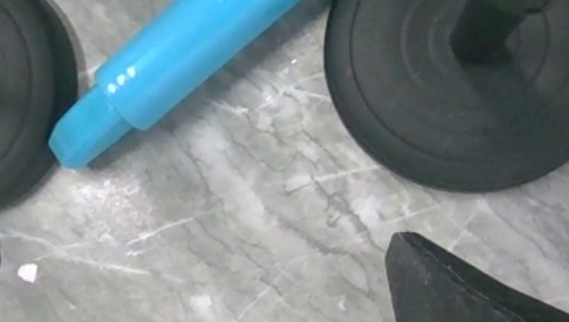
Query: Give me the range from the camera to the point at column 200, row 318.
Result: ~28.4cm
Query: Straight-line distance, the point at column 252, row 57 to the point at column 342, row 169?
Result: ~5.9cm
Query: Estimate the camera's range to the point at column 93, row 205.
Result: ~29.3cm
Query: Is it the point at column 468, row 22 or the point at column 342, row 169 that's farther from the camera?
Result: The point at column 342, row 169
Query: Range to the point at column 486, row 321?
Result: ~9.9cm
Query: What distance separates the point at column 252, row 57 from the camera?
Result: ~28.6cm
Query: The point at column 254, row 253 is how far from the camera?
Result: ~28.2cm
